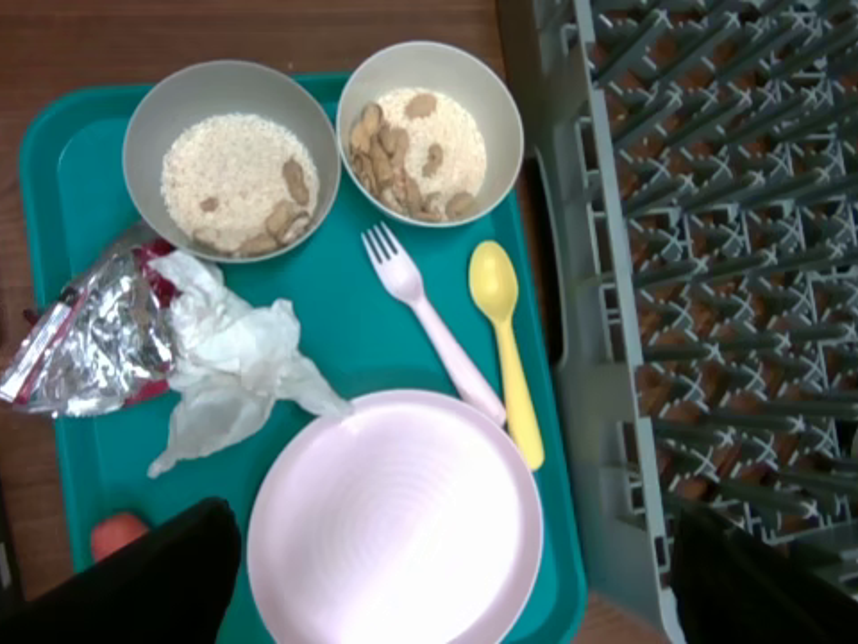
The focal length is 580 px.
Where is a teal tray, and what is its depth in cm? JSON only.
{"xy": [361, 333], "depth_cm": 38.6}
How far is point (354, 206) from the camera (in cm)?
39.2
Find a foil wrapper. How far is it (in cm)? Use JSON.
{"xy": [92, 364], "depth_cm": 32.3}
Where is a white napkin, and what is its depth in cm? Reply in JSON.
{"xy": [243, 367], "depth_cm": 34.3}
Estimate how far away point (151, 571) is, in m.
0.069
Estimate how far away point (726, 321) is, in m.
0.435
